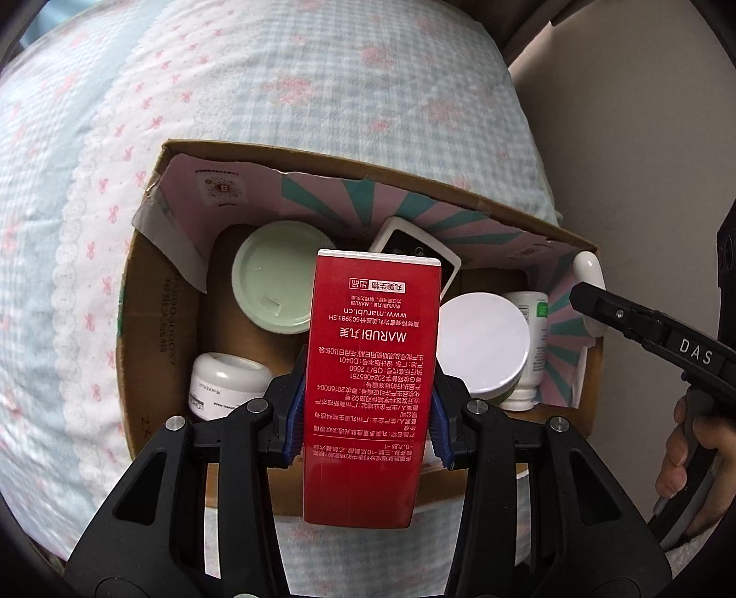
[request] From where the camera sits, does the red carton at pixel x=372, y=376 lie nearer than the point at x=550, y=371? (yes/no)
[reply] yes
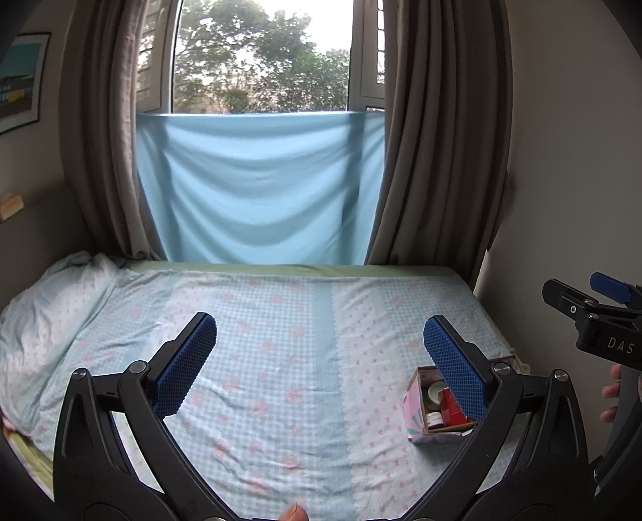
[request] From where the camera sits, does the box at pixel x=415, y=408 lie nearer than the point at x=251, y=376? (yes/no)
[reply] yes
